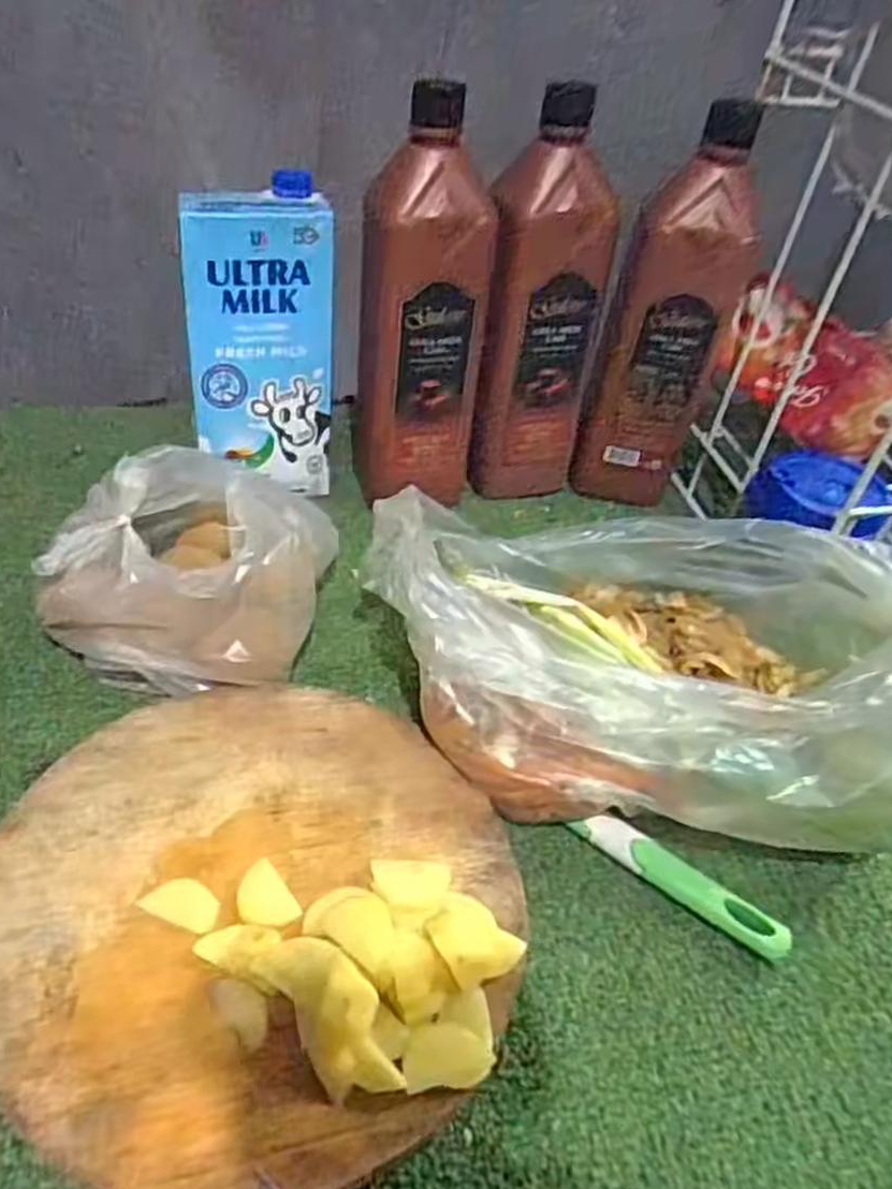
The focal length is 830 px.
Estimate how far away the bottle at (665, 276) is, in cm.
56.0
